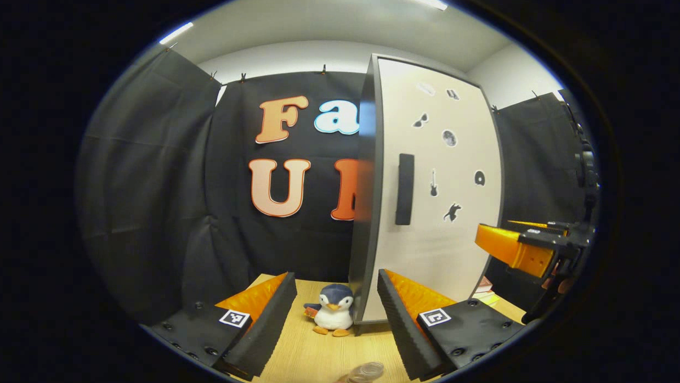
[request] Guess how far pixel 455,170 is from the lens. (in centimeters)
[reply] 33.9 cm
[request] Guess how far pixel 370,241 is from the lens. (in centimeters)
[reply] 34.8 cm
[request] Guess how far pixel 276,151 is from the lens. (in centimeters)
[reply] 84.2 cm
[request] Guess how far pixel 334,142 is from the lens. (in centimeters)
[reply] 85.5 cm
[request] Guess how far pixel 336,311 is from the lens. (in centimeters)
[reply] 41.2 cm
